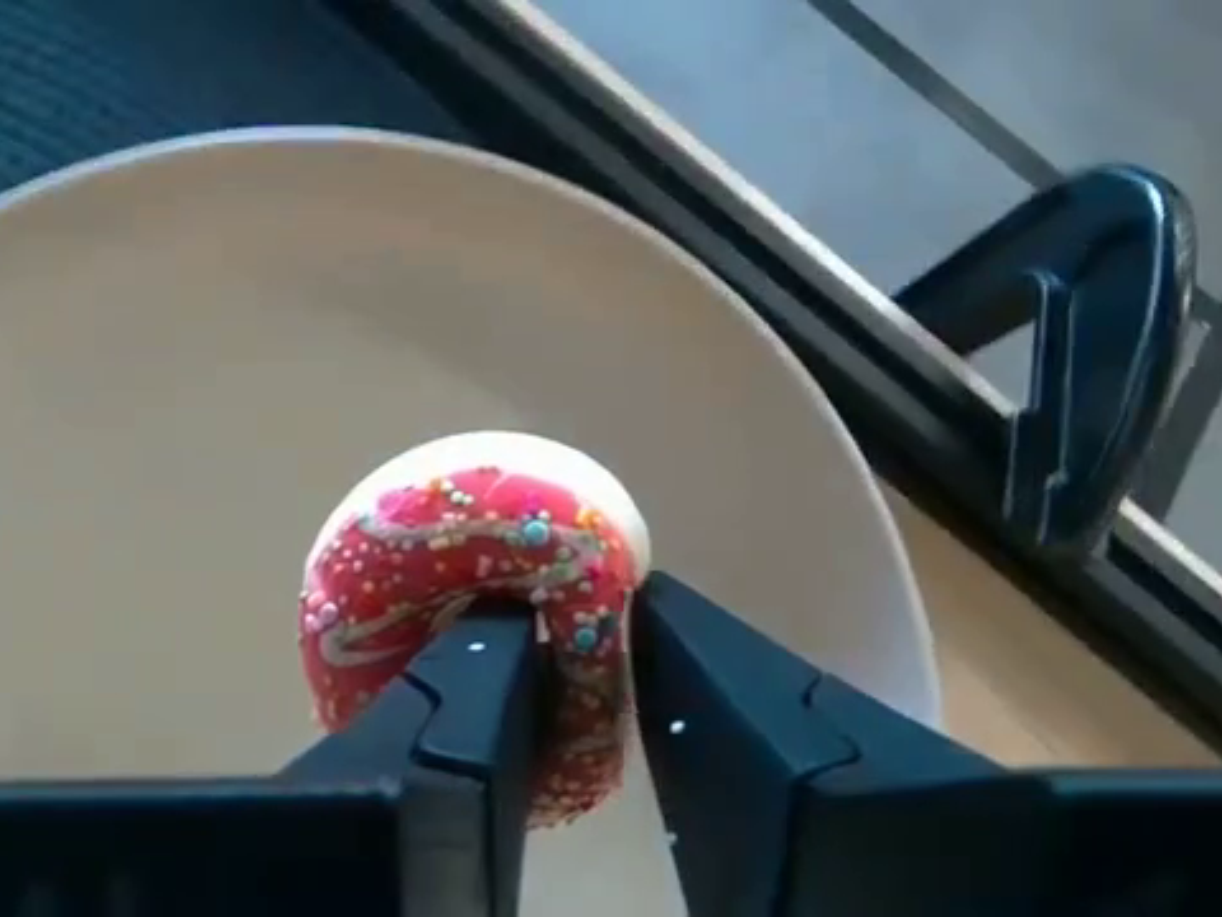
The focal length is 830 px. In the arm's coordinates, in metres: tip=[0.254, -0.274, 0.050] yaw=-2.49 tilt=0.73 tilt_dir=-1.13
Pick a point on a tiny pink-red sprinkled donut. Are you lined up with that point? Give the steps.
Tiny pink-red sprinkled donut: pixel (479, 599)
Going straight down, the gripper lands at: (593, 600)
Error right in the picture ≈ -0.017 m
Error up in the picture ≈ -0.002 m
Picture right, in the arm's axes = (cos(yaw), sin(yaw)) = (cos(-2.49), sin(-2.49)) = (-0.795, -0.606)
Picture up, in the arm's axes = (-sin(yaw), cos(yaw)) = (0.606, -0.795)
Move = error right × picture right + error up × picture up = -0.017 × (-0.795, -0.606) + (-0.002) × (0.606, -0.795) = (0.012, 0.012) m
New position = tip + move = (0.254, -0.274) + (0.012, 0.012) = (0.266, -0.262) m
Distance to move = √(0.012² + 0.012²) = 0.017 m
Lined up (within 0.02 m)? 0.017 < 0.02, so yes
